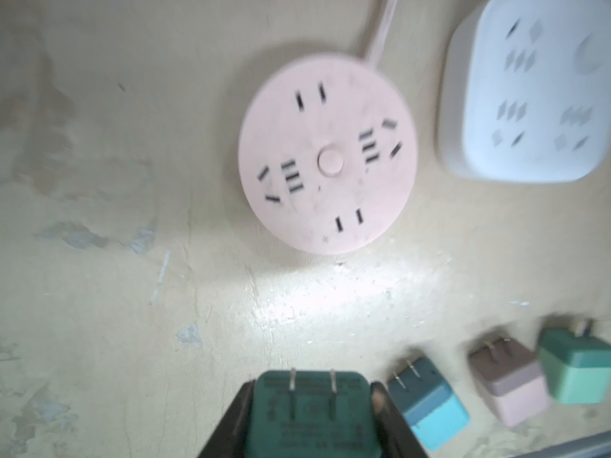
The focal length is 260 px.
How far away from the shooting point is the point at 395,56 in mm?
158

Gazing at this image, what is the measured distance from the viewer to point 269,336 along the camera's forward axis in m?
0.190

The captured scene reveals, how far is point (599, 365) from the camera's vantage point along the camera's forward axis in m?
0.185

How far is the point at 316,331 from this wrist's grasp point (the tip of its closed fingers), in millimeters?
99

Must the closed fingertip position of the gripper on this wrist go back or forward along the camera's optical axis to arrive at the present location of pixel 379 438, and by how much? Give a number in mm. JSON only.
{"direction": "back", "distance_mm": 18}

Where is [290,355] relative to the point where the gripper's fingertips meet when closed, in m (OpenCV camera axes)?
(-0.013, 0.040, 0.099)

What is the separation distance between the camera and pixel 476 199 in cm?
18.1

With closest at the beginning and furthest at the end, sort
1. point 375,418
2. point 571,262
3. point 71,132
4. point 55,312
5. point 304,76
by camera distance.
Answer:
point 375,418
point 304,76
point 71,132
point 55,312
point 571,262

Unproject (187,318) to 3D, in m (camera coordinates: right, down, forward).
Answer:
(-0.082, 0.058, 0.183)

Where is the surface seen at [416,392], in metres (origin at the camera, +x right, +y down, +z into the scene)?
(0.080, 0.109, 0.184)

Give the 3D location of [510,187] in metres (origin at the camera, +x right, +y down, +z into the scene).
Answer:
(0.149, -0.029, 0.181)

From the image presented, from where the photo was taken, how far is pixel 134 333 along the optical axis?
0.182 meters

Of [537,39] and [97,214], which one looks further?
[97,214]

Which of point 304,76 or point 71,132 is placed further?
point 71,132

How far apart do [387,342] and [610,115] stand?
0.640 feet

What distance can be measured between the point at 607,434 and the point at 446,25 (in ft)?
1.191

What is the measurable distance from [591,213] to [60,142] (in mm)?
369

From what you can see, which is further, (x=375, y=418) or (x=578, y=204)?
(x=578, y=204)

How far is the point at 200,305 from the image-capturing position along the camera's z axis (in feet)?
0.596

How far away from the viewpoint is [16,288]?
17.1cm

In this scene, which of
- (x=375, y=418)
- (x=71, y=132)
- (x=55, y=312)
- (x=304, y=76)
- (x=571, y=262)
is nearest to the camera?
(x=375, y=418)

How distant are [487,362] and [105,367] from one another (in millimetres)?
280

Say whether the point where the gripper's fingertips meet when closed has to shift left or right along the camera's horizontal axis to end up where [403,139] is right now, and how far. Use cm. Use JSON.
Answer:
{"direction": "right", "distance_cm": 5.3}

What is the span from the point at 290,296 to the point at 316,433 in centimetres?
10.9

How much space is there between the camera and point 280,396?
8.5cm

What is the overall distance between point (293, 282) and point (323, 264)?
0.025 metres

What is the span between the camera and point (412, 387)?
7.44 inches
